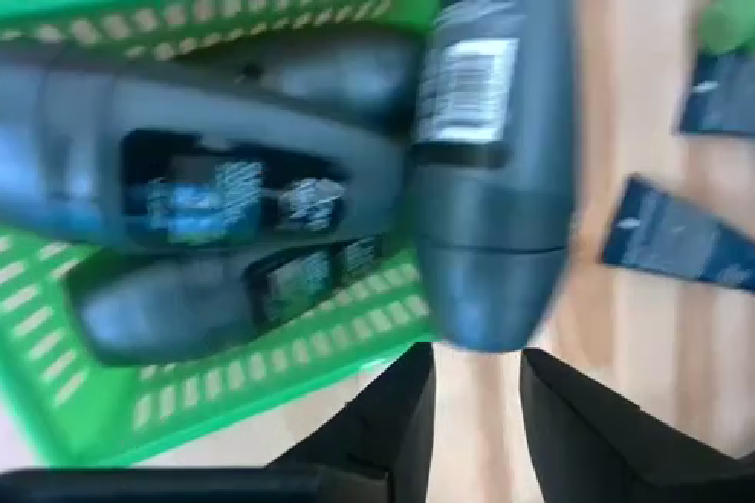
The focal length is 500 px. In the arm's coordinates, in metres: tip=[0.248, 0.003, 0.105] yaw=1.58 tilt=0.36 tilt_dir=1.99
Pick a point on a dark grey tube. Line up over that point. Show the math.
Dark grey tube: at (485, 168)
Going straight down, the gripper lands at: (445, 336)
Gap right in the image ≈ 0.006 m
Gap up in the image ≈ 0.042 m
Image right, in the arm's axes = (cos(yaw), sin(yaw)) = (cos(1.58), sin(1.58)) = (-0.009, 1.000)
Image up, in the arm's axes = (-sin(yaw), cos(yaw)) = (-1.000, -0.009)
Move = gap right × image right + gap up × image up = 0.006 × (-0.009, 1.000) + 0.042 × (-1.000, -0.009) = (-0.042, 0.006) m
New position = tip + move = (0.248, 0.003) + (-0.042, 0.006) = (0.206, 0.009) m
Length of the move = √((-0.042)² + 0.006²) = 0.042 m
Lined up before the move (within 0.02 m)? 0.042 ≥ 0.02, so no
